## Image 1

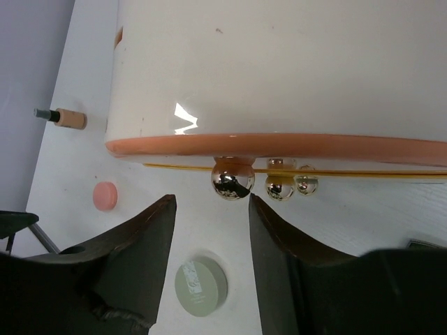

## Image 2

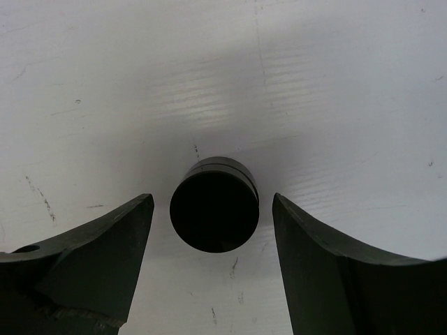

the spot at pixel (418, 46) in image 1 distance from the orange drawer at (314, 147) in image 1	4.5 cm
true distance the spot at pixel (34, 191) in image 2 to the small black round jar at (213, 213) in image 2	12.2 cm
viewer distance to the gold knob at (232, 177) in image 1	13.3 cm
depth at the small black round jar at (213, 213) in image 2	14.0 cm
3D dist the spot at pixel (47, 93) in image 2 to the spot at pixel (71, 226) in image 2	8.5 cm
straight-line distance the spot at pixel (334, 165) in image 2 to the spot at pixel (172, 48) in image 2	11.2 cm
